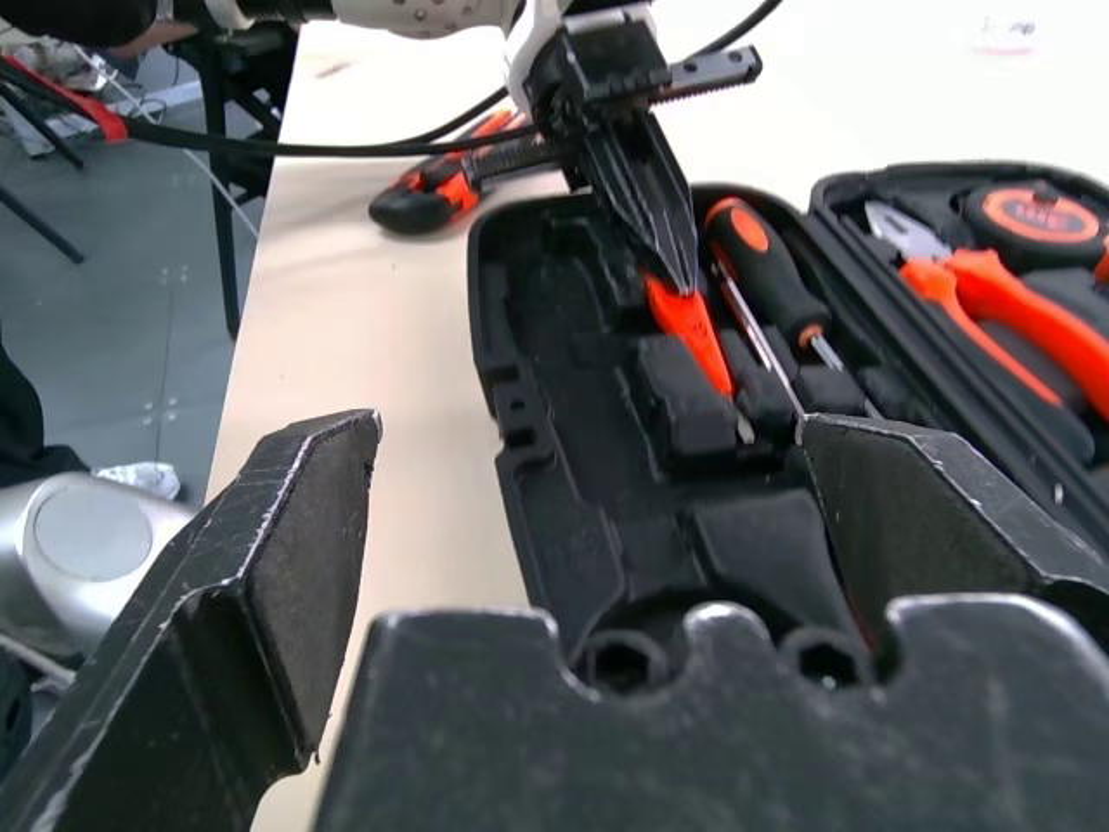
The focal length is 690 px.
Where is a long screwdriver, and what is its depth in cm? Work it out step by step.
Location: (745, 243)
Opposite edges: (754, 306), (797, 273)
Apparent size = sqrt((797 - 754)^2 + (306 - 273)^2) = 54 px
Real size ≈ 2.1 cm
Depth = focal length * real size / apparent size = 690 * 2.1 / 54 = 26.8 cm
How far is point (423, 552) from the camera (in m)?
0.199
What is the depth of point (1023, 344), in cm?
24.2
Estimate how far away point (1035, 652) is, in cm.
4.7
